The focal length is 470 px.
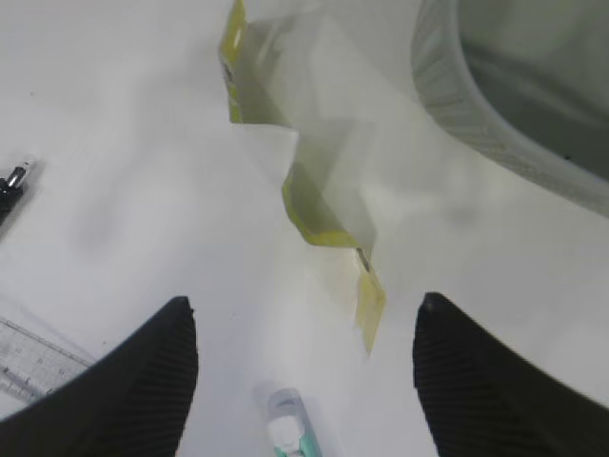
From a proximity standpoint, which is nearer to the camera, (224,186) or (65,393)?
(65,393)

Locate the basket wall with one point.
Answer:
(496, 123)

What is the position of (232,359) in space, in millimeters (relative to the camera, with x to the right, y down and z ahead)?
(-33, 66, 209)

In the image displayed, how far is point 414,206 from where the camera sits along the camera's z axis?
0.203m

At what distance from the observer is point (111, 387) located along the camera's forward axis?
0.254ft

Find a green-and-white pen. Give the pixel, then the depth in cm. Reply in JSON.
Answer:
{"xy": [285, 423], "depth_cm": 20.0}

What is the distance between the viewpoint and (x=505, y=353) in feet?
0.289

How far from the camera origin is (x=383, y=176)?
0.202 meters

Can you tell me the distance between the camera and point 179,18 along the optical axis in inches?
7.66

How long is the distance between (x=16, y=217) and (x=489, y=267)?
20.6 cm

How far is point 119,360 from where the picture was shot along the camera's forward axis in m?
0.086

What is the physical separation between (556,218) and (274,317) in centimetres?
13.0

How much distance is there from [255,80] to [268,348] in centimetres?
11.7

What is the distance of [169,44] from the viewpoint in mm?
195

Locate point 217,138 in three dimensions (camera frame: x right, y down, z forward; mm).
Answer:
(-38, -31, 199)

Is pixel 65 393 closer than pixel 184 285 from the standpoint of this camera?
Yes

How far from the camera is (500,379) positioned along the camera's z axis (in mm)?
79
